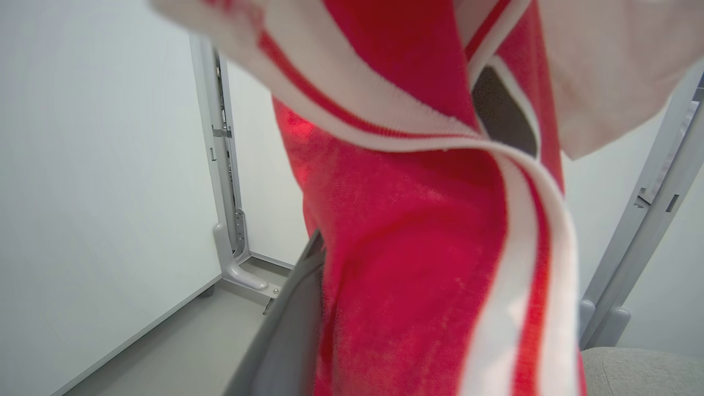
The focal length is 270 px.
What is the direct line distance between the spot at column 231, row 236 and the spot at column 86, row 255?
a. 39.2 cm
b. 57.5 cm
a.
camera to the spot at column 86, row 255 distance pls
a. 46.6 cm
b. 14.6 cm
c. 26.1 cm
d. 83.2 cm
a.
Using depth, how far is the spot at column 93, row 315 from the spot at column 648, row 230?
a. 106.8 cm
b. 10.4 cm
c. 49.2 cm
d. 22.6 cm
a.
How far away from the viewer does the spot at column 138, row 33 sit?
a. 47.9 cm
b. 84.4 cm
a.
